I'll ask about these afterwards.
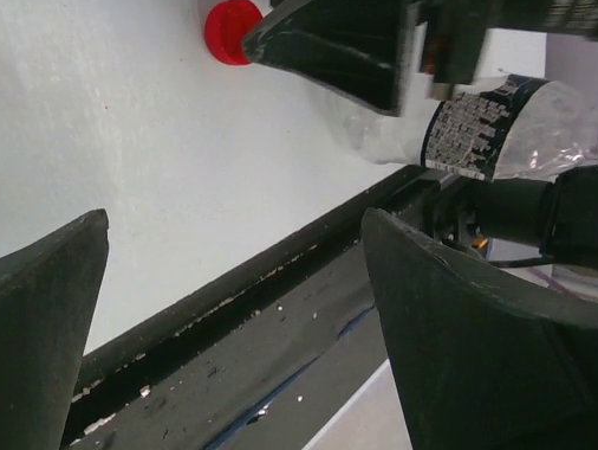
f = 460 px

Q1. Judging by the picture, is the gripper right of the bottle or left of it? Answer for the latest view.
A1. Left

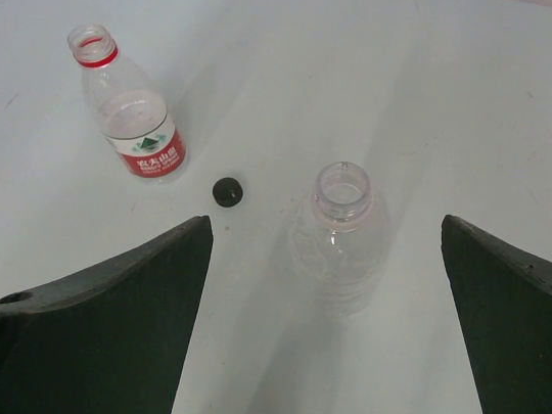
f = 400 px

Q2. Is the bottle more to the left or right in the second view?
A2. Left

